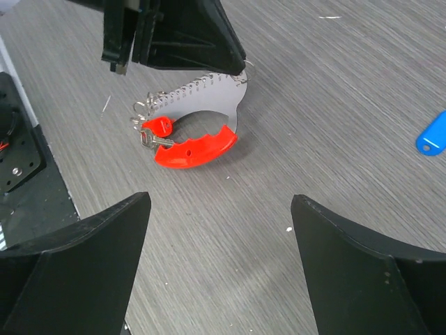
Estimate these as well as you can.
> Is the arm lined up on the silver toothed plate at (202, 101), give or take 4 centimetres? Answer yes or no.
No
> Give the lateral move that would center the gripper on the red-headed key at (159, 126).
7 centimetres to the left or so.
> What advance is still needed to bring the fingertips level with the silver toothed plate at (202, 101)?
17 centimetres.
> How far in front of the tool tip does the red-headed key at (159, 126) sit along the gripper's pointing direction, ignoring sideways offset?
About 15 centimetres along the axis.
